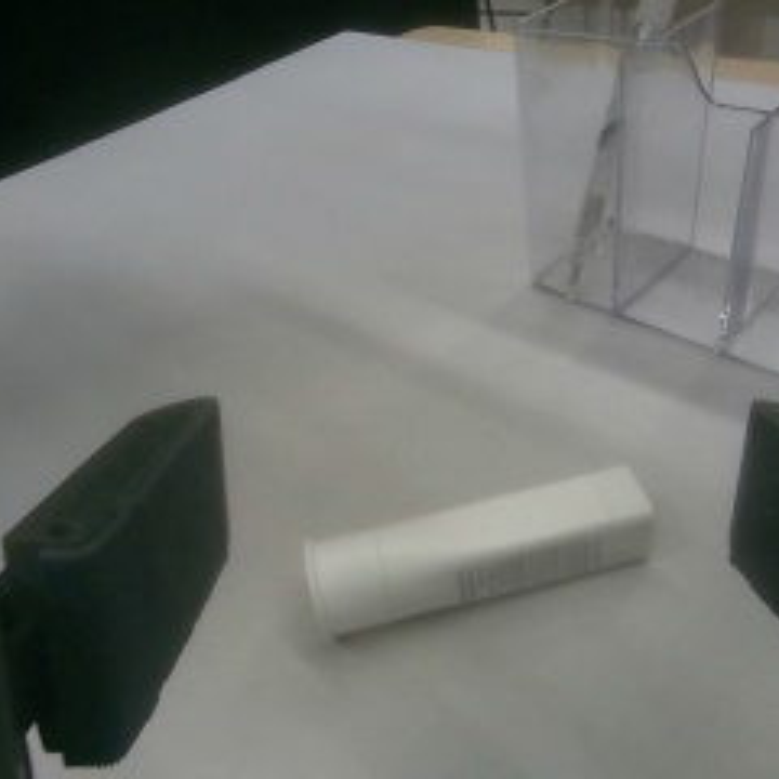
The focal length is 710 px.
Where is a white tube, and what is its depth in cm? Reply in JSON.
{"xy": [527, 540], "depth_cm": 17.6}
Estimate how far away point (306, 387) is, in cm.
26.7
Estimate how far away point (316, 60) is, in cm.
57.6
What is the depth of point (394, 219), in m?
0.356
